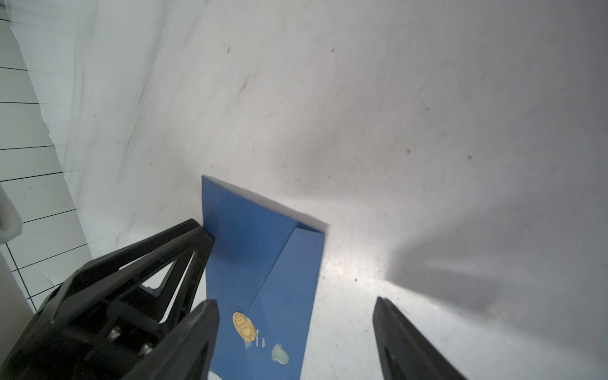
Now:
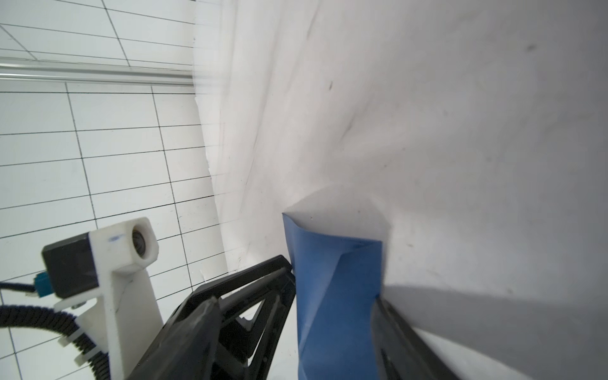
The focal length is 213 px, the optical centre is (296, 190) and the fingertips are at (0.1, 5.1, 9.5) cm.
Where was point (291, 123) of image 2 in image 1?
[190, 82]
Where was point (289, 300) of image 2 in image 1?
[206, 253]
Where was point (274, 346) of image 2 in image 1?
[192, 296]
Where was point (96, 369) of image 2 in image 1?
out of view
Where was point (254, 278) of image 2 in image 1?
[162, 244]
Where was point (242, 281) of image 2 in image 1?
[146, 249]
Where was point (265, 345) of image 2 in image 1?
[183, 296]
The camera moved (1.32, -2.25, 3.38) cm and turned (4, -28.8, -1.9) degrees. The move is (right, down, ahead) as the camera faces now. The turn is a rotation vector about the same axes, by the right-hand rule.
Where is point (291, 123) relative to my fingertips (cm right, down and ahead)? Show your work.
In image 1: (190, 82)
Lens distortion: small
Without the rotation = (190, 82) rotated by (-4, 28.8, 1.9) degrees = (309, 108)
Parallax in x = 309 − 291 = 18 px
Pixels from centre = 309 − 296 = 13 px
Depth = (focal length × move right − pixels from centre × move ahead) / parallax = (213 × 1.32 − 13 × 3.38) / 18 = (281.16 − 43.94) / 18 = 237.22 / 18 = 13.2 cm
Right of the camera ≈ -0.3 cm
Down from the camera ≈ -3.8 cm
Offset = (right, down, depth) − fingertips = (-0.3, -3.8, 13.2) − (0.1, 5.1, 9.5) = (-0.4, -8.9, 3.7) cm
If I closed now, would that point be between the fingertips? no
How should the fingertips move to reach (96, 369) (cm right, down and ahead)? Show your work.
In image 1: out of view, so can't triangulate
Estimated depth ≈ 12.8 cm
Right of the camera ≈ -12.0 cm
Down from the camera ≈ 10.1 cm
Offset = (right, down, depth) − fingertips = (-12.0, 10.1, 12.8) − (0.1, 5.1, 9.5) = (-12.1, 5.0, 3.3) cm
If I closed now, would that point be between the fingertips? no
